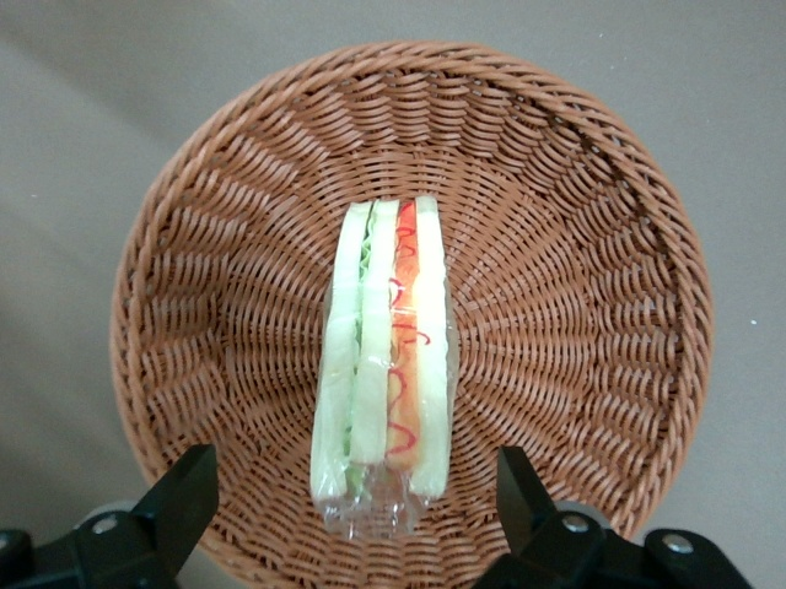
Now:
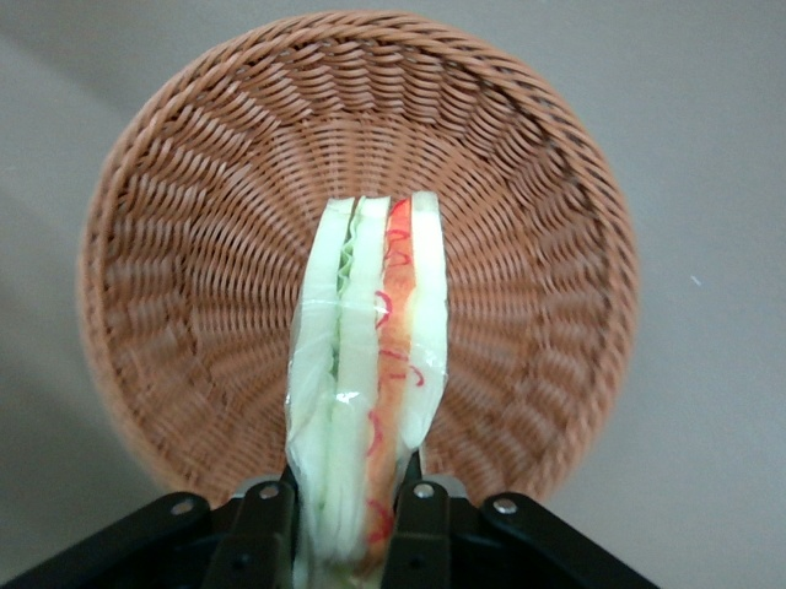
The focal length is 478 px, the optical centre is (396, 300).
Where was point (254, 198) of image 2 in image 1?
[299, 232]
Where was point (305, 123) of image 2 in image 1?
[355, 154]
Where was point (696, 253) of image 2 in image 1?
[754, 294]
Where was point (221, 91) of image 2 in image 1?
[275, 121]
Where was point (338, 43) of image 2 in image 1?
[402, 74]
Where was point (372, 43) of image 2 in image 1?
[439, 75]
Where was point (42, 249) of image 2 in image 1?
[64, 282]
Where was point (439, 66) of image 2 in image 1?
[505, 100]
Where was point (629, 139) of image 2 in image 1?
[686, 177]
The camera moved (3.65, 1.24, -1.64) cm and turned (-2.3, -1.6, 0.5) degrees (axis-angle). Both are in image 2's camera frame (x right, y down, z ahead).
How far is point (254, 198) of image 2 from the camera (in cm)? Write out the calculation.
Match in image 1: (299, 232)
Lens distortion: small
With the camera's turn undone = (299, 232) rotated by (2.3, 1.6, -0.5) degrees = (312, 214)
Shift in x = 312 - 254 = 58 px
Pixels from centre = 312 - 396 = -84 px
Depth = (focal length · move right - pixels from centre · move ahead) / shift = (478 · 3.65 - (-84) · (-1.64)) / 58 = (1744.7 - 137.76) / 58 = 1606.94 / 58 = 27.7 cm
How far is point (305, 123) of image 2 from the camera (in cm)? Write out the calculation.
Match in image 1: (355, 154)
Lens distortion: small
With the camera's turn undone = (355, 154) rotated by (2.3, 1.6, -0.5) degrees = (367, 133)
Shift in x = 367 - 305 = 62 px
Pixels from centre = 367 - 396 = -29 px
Depth = (focal length · move right - pixels from centre · move ahead) / shift = (478 · 3.65 - (-29) · (-1.64)) / 62 = (1744.7 - 47.56) / 62 = 1697.14 / 62 = 27.4 cm
